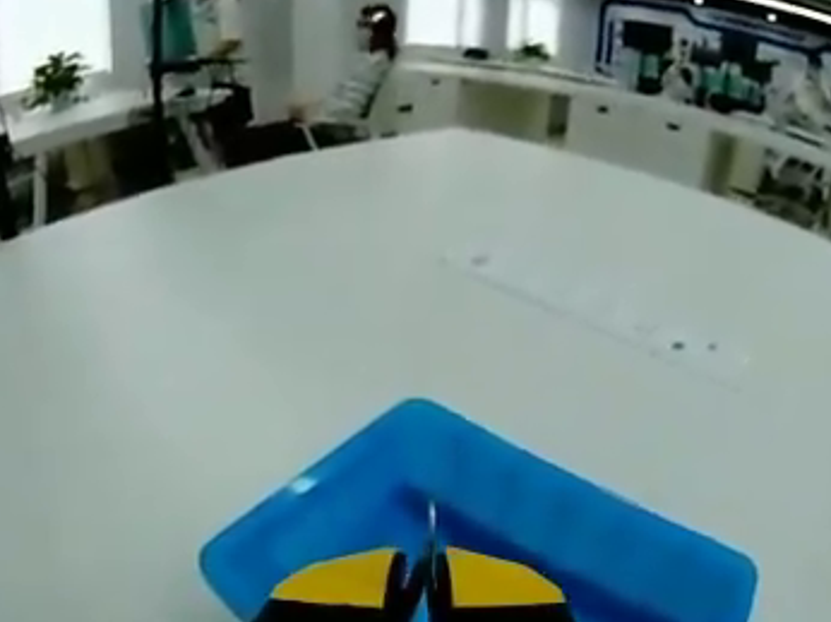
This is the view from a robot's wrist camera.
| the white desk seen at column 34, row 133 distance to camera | 1515 millimetres |
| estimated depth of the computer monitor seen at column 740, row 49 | 3903 millimetres |
